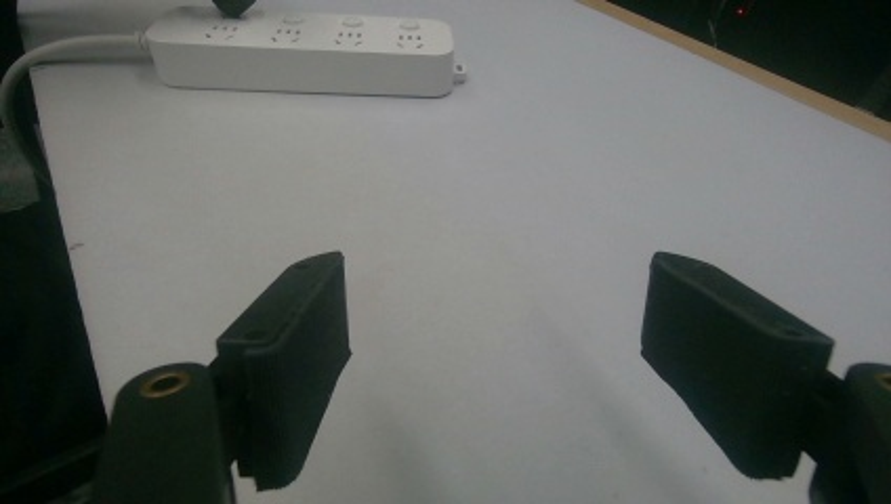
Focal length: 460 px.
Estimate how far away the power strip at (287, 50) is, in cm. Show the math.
True size ~ 19.5 cm
Edge pixels: (147, 45), (451, 58)
Size in pixels = sqrt((451 - 147)**2 + (58 - 45)**2) = 304 px
Depth = focal length * true size / size in pixels = 460 * 19.5 / 304 = 29.5 cm
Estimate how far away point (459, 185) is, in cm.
25.8
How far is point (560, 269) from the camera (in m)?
0.221
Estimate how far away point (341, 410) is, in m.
0.162
